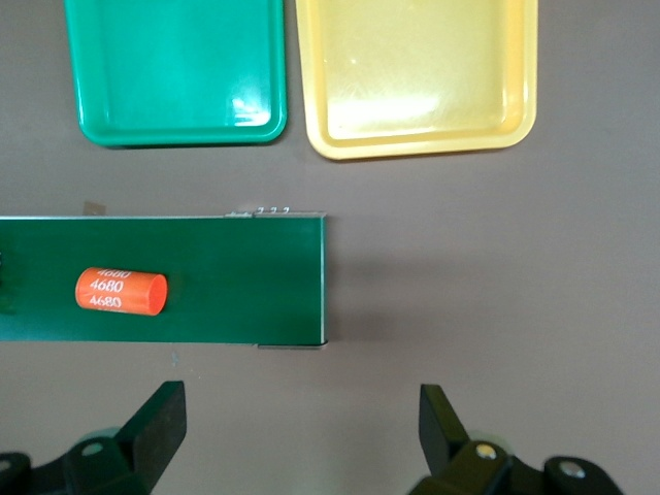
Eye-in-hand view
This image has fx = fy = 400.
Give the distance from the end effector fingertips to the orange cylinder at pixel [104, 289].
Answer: Distance is 364 millimetres.
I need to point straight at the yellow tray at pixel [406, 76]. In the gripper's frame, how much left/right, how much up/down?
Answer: Move the gripper 103 millimetres to the right and 229 millimetres up.
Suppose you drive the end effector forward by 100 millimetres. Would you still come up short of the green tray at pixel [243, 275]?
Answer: Yes.
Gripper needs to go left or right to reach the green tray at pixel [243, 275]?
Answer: Left for the green tray at pixel [243, 275].
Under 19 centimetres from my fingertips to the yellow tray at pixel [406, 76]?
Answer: No.
